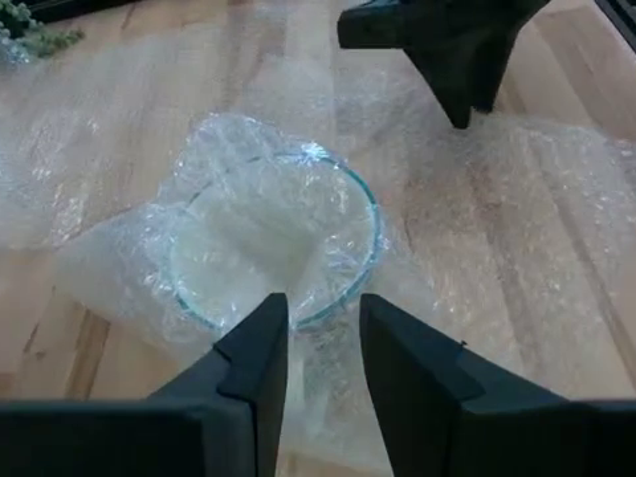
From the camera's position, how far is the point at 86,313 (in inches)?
11.34

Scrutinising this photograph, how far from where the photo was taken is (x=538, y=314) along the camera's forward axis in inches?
9.41

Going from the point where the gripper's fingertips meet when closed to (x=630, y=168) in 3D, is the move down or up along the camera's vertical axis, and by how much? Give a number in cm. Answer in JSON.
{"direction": "up", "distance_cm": 6.4}

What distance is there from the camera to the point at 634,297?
0.236m

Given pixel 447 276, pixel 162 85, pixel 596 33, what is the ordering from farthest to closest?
pixel 162 85 → pixel 596 33 → pixel 447 276

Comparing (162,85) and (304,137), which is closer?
(304,137)

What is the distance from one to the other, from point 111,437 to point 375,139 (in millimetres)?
322

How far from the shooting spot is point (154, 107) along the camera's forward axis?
1.358 ft

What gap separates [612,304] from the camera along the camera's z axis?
0.236 metres

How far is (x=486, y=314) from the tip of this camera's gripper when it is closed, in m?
0.163

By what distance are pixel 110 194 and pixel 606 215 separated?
0.360 meters

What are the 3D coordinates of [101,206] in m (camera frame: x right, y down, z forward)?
(-0.182, -0.027, 0.347)

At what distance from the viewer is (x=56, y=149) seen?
40.5cm

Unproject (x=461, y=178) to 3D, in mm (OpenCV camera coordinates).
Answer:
(97, -41, 300)

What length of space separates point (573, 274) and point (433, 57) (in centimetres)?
15.4

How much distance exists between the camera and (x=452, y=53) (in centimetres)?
26.4

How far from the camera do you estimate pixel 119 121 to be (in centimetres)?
41.2

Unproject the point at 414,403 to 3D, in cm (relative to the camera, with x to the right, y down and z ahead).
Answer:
(1.6, 2.8, 7.3)

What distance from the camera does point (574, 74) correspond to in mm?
340

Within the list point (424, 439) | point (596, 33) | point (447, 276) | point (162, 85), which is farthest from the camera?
point (162, 85)

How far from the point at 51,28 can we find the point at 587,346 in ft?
2.304

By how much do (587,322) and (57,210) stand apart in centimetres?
39.2

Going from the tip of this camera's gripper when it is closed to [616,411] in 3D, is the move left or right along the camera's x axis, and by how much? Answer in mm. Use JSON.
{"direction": "right", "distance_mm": 22}

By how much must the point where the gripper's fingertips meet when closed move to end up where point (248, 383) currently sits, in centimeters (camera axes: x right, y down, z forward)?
(-1.3, 0.1, -4.8)

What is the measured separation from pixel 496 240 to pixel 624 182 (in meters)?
0.089

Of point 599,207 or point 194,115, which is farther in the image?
point 194,115

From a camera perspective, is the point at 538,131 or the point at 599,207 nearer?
the point at 599,207
